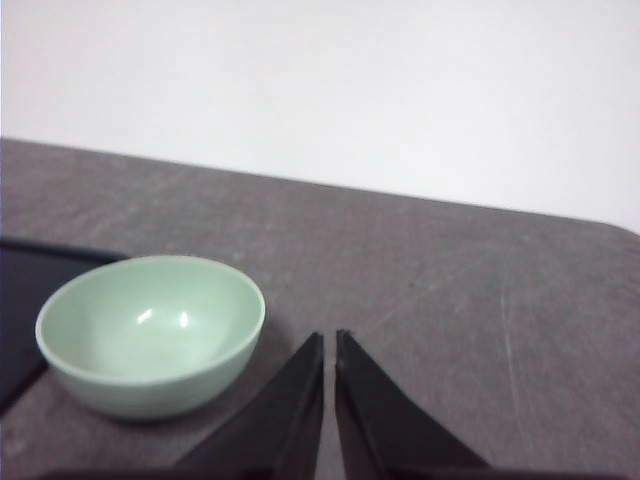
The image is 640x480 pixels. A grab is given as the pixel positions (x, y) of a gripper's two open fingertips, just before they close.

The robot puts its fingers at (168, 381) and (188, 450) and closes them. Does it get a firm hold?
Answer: Yes

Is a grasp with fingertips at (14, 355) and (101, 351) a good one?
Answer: Yes

